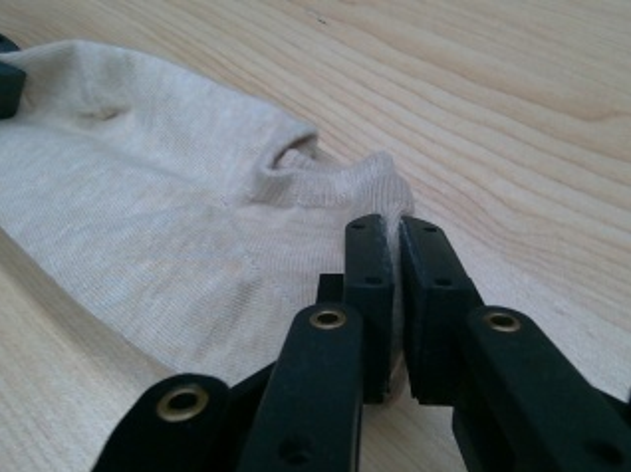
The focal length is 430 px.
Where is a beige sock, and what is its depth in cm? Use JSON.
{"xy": [155, 183], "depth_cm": 13.7}
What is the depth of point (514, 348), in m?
0.064
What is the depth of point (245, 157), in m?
0.141
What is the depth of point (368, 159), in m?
0.145
